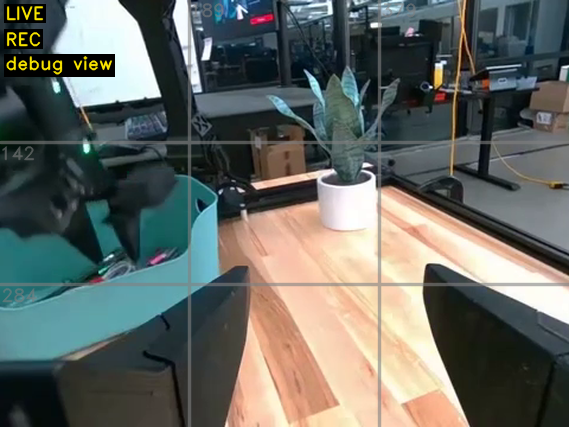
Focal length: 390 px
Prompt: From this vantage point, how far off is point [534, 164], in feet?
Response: Approx. 10.9 feet.

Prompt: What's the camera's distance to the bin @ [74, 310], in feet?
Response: Approx. 1.2 feet.

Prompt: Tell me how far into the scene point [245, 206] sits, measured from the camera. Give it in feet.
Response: Approx. 2.3 feet.

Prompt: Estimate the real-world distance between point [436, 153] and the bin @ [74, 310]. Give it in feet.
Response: Approx. 12.5 feet.

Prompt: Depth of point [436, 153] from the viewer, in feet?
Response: Approx. 12.1 feet.

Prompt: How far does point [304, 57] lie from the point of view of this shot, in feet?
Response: Approx. 11.3 feet.

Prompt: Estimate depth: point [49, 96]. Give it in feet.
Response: Approx. 1.0 feet.

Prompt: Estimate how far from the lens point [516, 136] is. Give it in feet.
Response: Approx. 13.9 feet.

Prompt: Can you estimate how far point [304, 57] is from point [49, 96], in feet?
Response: Approx. 11.2 feet.

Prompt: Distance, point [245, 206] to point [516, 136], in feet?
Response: Approx. 14.9 feet.

